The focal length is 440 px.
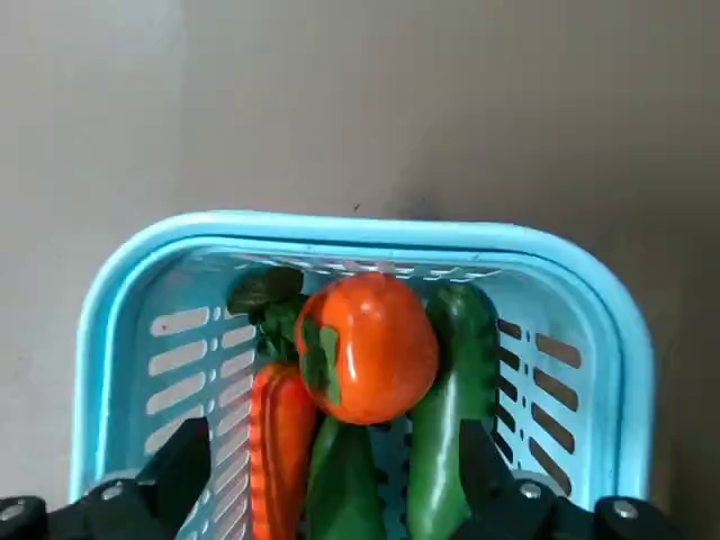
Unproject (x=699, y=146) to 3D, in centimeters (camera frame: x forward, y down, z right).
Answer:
(28.2, -8.2, 22.0)

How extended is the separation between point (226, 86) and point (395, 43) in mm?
121

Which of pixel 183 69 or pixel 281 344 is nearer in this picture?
pixel 281 344

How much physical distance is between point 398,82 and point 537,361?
20.3cm

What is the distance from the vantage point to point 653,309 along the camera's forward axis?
28.5cm

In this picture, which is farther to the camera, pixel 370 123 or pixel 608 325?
pixel 370 123

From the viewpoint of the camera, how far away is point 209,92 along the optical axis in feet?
1.005

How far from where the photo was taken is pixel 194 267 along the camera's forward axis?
0.185m

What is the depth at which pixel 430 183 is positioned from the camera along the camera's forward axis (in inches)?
11.64

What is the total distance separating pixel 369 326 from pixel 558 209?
0.160 meters

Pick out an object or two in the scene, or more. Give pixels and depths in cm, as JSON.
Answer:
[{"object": "cucumber", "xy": [444, 426], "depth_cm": 25.7}, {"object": "tomato", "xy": [365, 350], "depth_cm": 21.8}]

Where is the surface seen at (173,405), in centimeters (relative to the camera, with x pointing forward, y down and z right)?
(20.3, 6.3, -8.8)

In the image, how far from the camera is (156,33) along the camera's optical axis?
1.014 feet

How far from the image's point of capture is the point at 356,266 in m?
0.224

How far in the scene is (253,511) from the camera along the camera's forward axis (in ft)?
0.912

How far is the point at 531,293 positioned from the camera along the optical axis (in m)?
0.190

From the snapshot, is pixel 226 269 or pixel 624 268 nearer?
pixel 226 269

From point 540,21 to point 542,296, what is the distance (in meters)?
0.213
